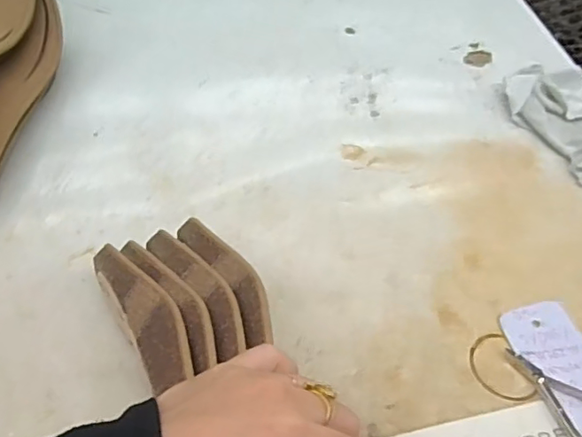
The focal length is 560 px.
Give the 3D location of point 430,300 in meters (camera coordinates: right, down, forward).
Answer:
(0.101, 0.061, 0.424)

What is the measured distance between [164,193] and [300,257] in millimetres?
120

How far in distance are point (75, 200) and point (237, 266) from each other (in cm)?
17.0

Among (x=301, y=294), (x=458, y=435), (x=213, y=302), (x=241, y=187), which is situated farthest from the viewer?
(x=241, y=187)

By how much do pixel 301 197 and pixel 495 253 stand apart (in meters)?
0.16

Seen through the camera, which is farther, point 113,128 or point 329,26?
point 329,26

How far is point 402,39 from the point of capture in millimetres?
601

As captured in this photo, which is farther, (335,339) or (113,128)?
(113,128)

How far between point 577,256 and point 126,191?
35.7 centimetres

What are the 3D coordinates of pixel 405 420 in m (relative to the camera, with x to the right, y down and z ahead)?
(0.073, 0.131, 0.365)

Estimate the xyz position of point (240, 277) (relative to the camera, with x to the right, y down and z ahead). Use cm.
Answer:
(-3.1, 3.5, 33.1)

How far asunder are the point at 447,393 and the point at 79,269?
271 mm

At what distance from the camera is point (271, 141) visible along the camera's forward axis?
0.49 metres

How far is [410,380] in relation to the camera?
38.0 centimetres

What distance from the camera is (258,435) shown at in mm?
224

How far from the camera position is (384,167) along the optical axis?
1.625 feet

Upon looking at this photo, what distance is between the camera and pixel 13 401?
0.33m

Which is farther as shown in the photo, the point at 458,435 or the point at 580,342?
the point at 580,342

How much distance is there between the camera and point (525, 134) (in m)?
0.54

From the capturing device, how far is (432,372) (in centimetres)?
38.7

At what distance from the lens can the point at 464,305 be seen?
426mm

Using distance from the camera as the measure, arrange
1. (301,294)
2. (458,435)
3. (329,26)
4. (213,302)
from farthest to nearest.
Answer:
1. (329,26)
2. (301,294)
3. (458,435)
4. (213,302)

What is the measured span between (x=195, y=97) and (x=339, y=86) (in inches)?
5.40
